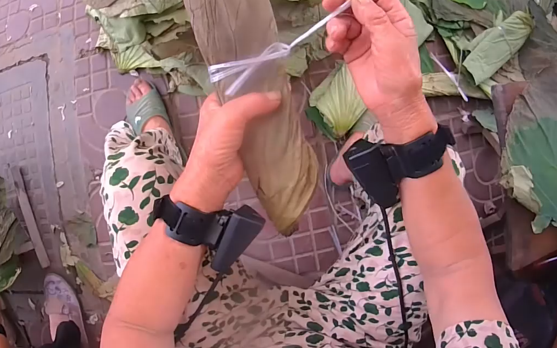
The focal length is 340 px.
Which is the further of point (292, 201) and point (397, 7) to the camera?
point (292, 201)

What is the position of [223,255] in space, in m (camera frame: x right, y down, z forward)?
(-0.053, 0.081, 0.325)

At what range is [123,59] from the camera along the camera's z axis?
2.297 ft

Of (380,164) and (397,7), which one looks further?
(380,164)

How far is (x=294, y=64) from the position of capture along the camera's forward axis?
70.0cm

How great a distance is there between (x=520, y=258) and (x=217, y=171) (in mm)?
551

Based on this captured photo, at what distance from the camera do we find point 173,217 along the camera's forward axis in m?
0.297

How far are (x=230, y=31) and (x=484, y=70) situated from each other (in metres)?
0.756

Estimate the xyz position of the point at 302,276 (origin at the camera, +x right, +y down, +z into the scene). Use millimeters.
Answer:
(54, 233, 740)

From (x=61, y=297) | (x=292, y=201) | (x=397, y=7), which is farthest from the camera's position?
(x=61, y=297)

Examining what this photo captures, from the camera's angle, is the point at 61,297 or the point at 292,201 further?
the point at 61,297

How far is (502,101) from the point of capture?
476mm

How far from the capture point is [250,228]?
319 mm

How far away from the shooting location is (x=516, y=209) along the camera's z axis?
480 millimetres

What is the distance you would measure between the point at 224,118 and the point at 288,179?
0.088 m

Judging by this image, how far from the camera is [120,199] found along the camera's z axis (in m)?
0.320

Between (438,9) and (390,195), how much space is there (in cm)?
69.5

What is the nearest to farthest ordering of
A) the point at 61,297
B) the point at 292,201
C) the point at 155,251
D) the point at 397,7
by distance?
the point at 397,7 → the point at 155,251 → the point at 292,201 → the point at 61,297

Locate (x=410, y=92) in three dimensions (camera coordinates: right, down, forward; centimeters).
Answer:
(11.0, -6.6, 26.0)

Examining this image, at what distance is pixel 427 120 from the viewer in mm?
279

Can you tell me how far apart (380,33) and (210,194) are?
0.671 feet

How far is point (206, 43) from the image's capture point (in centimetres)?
28.0

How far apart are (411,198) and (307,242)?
47.4 cm
